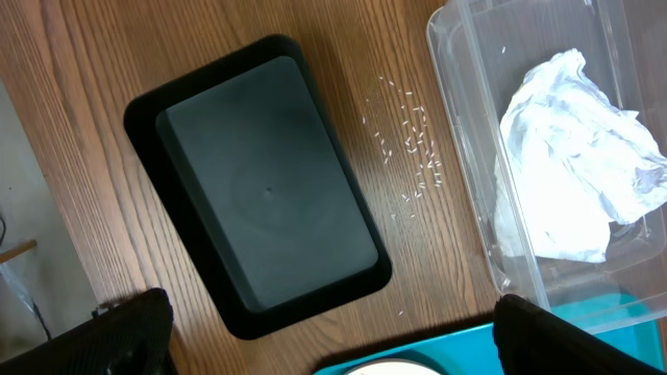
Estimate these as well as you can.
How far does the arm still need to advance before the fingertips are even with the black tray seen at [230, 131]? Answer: 283 mm
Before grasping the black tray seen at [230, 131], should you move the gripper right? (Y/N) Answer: N
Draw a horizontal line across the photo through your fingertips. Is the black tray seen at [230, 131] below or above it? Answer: above
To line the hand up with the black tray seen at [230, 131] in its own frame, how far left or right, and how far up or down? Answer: left by 112 mm / down by 33 mm
